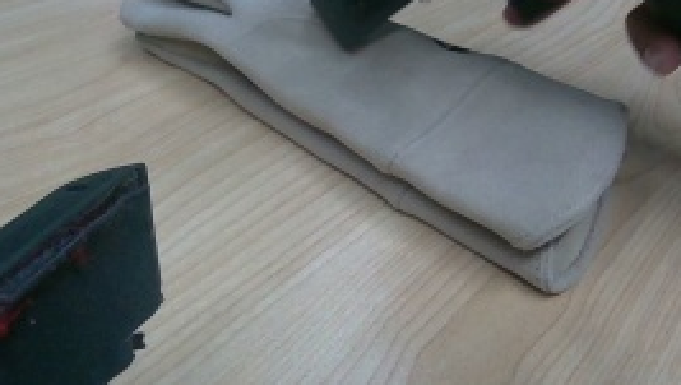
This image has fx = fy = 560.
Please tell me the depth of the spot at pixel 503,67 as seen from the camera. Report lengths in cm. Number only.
19.4

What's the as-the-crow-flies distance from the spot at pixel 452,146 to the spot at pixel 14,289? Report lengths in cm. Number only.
14.2

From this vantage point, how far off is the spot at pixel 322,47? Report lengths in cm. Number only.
21.7

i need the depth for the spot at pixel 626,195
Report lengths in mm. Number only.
196

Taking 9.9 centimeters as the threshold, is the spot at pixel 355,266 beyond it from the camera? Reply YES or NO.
YES

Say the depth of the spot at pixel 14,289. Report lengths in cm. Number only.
6.2

